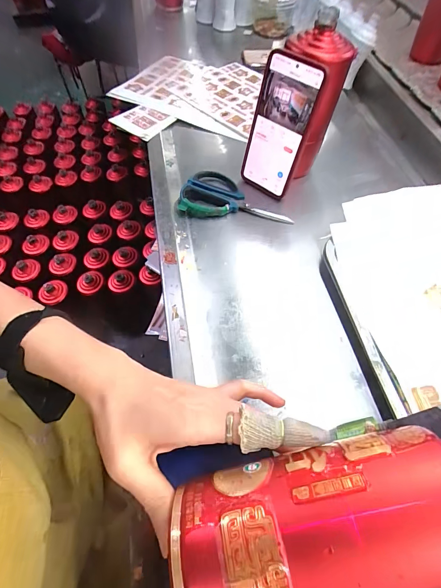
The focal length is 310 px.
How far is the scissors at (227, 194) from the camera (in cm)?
46.8
